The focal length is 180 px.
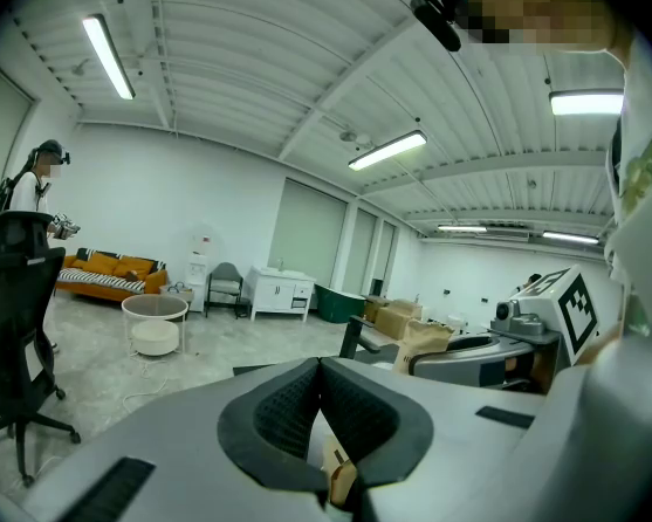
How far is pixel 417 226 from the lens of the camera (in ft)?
17.191

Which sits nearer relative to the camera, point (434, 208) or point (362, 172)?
point (362, 172)

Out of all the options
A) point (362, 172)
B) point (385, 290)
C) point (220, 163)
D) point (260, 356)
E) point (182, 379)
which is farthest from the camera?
point (385, 290)

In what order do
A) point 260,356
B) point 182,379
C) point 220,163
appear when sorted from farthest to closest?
point 220,163 > point 260,356 > point 182,379

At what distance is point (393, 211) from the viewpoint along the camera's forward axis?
15.574 feet

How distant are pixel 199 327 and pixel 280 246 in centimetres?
206.8

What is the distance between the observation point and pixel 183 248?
2.475 metres

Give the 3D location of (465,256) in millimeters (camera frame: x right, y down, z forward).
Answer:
(4244, -186, 4663)

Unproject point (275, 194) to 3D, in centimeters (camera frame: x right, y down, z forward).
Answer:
(-96.0, -128.9, 326.4)

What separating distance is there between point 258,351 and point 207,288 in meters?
1.552

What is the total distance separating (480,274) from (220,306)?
6.594 m

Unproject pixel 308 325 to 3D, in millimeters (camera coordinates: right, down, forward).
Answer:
(-317, 1184, 3076)

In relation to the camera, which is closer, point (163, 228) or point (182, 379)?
point (182, 379)

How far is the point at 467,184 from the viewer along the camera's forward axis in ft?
8.946

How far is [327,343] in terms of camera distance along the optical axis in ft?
8.213

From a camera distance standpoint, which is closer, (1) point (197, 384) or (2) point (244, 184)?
(1) point (197, 384)

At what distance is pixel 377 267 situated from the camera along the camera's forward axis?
501.9 cm

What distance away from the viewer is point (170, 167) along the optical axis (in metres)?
2.197

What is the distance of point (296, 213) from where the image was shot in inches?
141.73

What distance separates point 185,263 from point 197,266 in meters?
0.443

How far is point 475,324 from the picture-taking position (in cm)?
409.9

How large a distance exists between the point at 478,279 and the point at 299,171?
5569mm

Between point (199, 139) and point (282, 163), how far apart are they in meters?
1.608
